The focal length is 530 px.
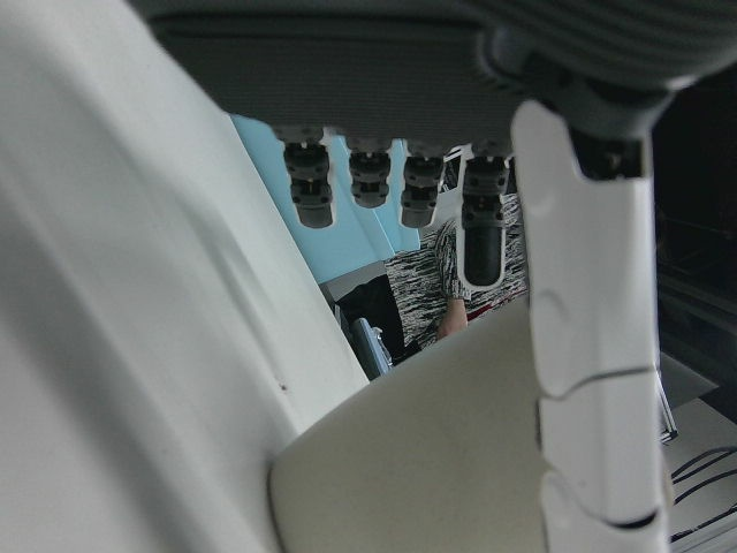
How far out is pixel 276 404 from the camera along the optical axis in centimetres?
22.0

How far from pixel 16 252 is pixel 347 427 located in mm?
100

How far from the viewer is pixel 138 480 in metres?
0.106

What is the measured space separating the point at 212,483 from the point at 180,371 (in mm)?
32

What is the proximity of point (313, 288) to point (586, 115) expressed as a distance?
444 mm

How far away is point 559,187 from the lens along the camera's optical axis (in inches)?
2.94

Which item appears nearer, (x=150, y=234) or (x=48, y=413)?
(x=48, y=413)

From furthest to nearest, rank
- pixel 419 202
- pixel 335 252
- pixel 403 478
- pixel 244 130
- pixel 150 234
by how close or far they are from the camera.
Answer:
pixel 335 252 > pixel 244 130 > pixel 419 202 > pixel 150 234 > pixel 403 478

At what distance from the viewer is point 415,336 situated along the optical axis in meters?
1.599

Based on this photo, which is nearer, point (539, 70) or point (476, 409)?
point (539, 70)

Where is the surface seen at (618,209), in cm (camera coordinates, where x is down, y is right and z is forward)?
(-0.9, 3.4, 7.2)

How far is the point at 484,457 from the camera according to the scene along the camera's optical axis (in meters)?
0.144

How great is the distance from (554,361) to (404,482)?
8.1cm

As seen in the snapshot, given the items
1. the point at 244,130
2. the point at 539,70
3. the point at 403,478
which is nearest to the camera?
the point at 539,70

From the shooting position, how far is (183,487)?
0.121 m

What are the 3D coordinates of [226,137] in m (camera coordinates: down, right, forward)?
(-0.109, -0.115, 0.427)

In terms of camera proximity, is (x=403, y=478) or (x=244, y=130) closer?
(x=403, y=478)

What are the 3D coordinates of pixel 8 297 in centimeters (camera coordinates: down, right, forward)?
(0.4, -6.5, 9.6)

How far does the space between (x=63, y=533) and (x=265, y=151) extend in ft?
1.529

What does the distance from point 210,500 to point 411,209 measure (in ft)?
0.402

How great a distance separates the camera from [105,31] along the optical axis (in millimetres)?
235

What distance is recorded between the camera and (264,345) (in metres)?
0.243

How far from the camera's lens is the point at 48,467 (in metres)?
0.086
